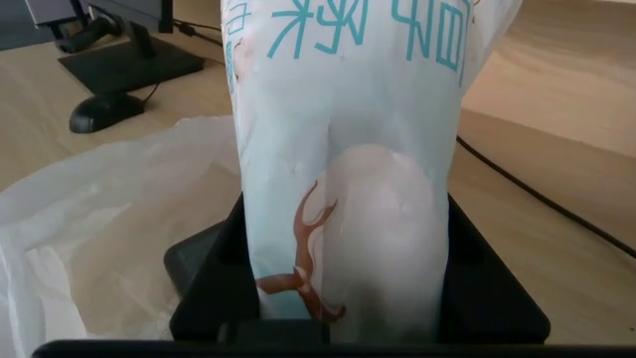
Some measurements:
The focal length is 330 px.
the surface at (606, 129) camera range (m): 0.32
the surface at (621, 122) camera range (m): 0.31
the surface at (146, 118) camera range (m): 0.38
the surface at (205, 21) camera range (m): 0.65
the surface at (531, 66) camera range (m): 0.33
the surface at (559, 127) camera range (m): 0.34
